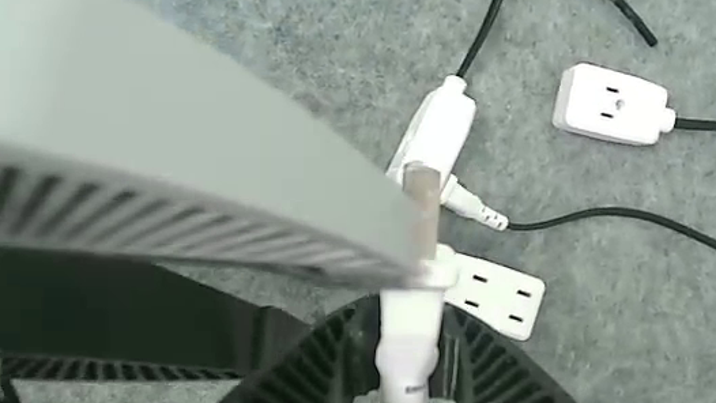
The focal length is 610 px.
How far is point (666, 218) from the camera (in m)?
0.313
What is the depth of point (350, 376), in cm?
10.8
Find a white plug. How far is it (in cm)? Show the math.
Pixel: (605, 105)
Edges: (558, 93), (674, 120)
Span in pixels = sqrt((674 - 558)**2 + (120 - 93)**2) = 119 px
Actual span ~ 5.9 cm
Distance = focal length * actual span / span in pixels = 610 * 5.9 / 119 = 30.2 cm
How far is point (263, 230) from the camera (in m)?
0.078
